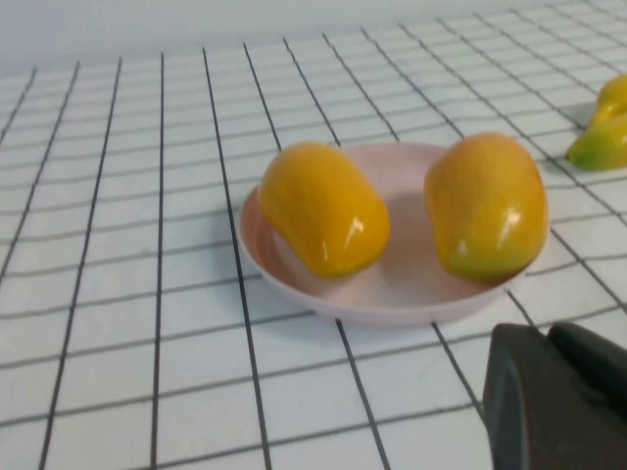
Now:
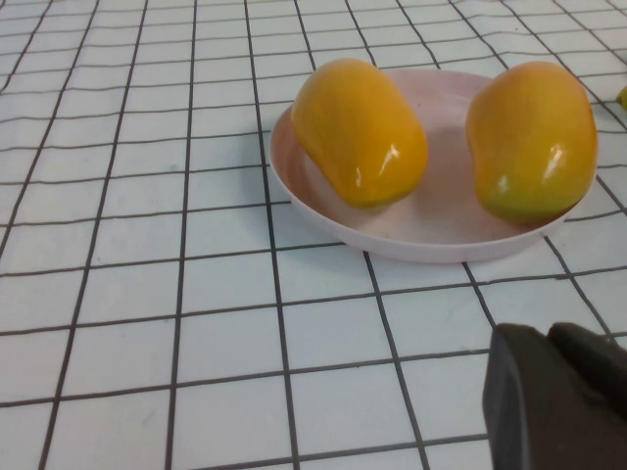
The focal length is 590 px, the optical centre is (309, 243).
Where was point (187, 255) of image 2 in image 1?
[162, 335]
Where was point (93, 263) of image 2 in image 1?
[69, 351]
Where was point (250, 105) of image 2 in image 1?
[219, 185]
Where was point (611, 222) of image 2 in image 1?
[570, 273]
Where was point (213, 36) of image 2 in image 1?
[180, 122]
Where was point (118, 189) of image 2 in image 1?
[92, 276]
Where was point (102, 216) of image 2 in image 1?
[77, 304]
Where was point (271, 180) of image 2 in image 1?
[243, 257]
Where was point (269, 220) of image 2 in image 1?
[243, 296]
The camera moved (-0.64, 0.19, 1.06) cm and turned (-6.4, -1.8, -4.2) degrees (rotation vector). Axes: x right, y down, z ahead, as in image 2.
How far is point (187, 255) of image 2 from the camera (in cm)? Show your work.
Same point in image 1: (162, 335)
Lens distortion: small
With the camera's turn undone = (162, 335) rotated by (6.4, 1.8, 4.2) degrees = (179, 258)
Shift in x = 179 - 187 = -8 px, too small to triangulate
Depth ~ 31.5 cm
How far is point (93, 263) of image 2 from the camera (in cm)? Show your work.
Same point in image 1: (69, 351)
Lens distortion: small
With the camera's turn undone = (69, 351) rotated by (6.4, 1.8, 4.2) degrees = (88, 266)
Shift in x = 88 - 93 = -5 px, too small to triangulate
Depth ~ 31.3 cm
